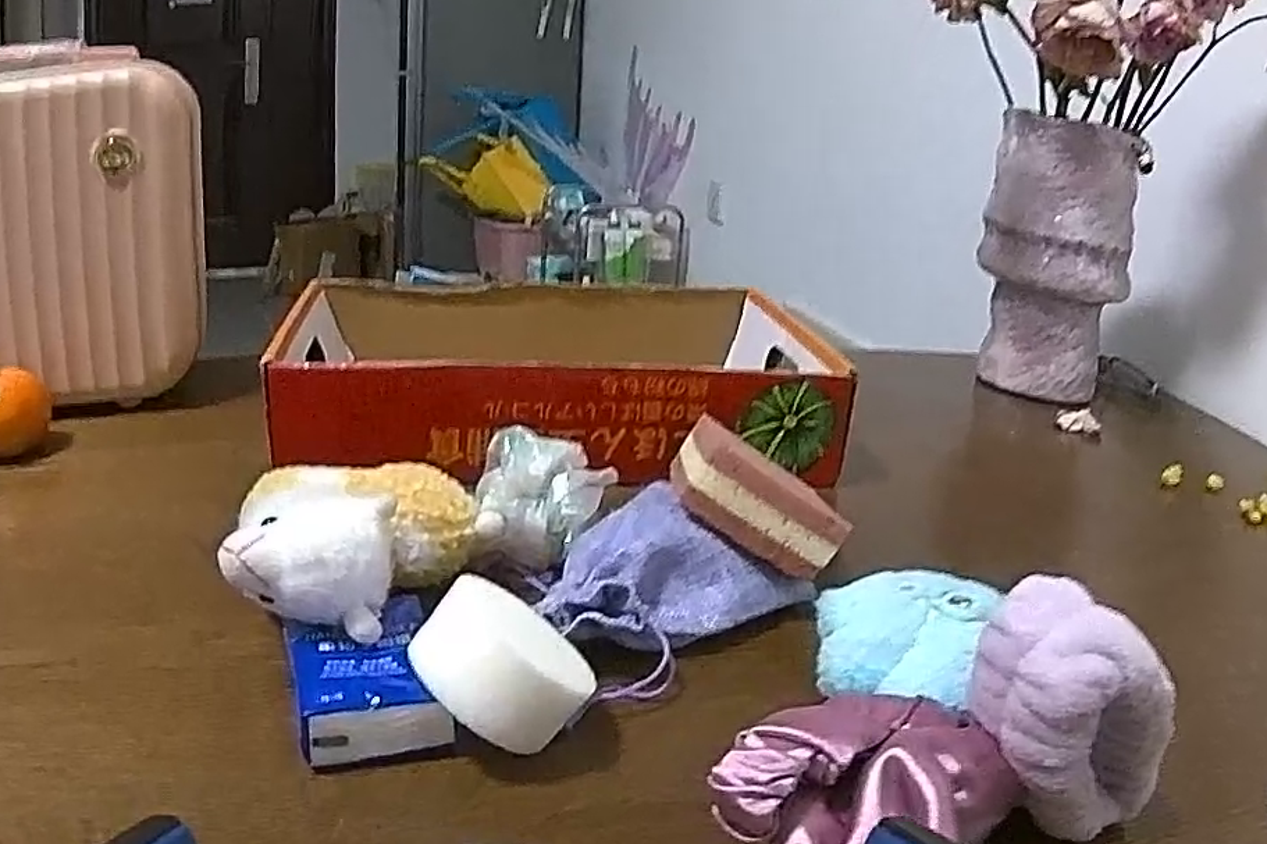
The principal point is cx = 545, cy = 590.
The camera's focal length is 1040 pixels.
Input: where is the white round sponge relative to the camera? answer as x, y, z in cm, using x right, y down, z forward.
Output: (-1.2, 3.0, 32.9)
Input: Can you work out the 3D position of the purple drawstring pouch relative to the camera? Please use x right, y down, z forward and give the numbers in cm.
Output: (4.7, 0.3, 42.4)
